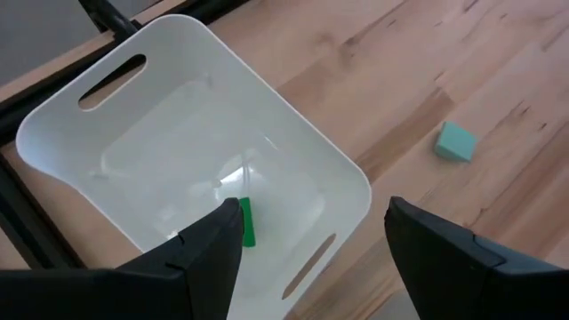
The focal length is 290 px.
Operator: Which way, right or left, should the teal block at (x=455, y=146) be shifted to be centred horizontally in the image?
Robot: Left
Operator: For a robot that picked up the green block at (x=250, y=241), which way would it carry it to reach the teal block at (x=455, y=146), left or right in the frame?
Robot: Right
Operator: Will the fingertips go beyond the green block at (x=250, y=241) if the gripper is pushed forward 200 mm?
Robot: Yes
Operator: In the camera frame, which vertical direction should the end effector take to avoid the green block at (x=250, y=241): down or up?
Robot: Up
